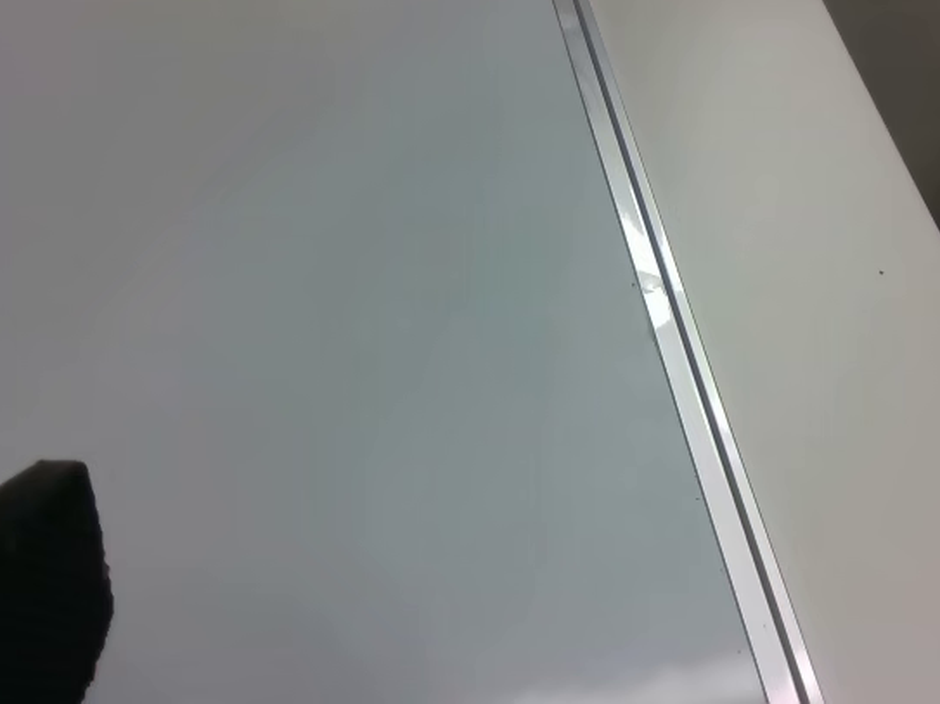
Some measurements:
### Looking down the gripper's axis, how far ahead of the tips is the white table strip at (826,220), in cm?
33.7 centimeters from the fingertips.

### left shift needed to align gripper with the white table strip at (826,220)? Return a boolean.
false

